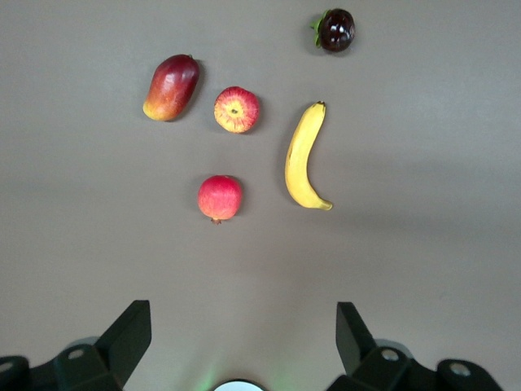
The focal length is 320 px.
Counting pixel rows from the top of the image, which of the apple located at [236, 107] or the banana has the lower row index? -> The apple
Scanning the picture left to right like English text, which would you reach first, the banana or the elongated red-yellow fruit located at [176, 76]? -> The elongated red-yellow fruit
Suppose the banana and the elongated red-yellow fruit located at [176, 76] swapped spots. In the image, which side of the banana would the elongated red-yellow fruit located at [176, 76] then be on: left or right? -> Right
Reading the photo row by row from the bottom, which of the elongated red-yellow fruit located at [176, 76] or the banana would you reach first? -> The banana
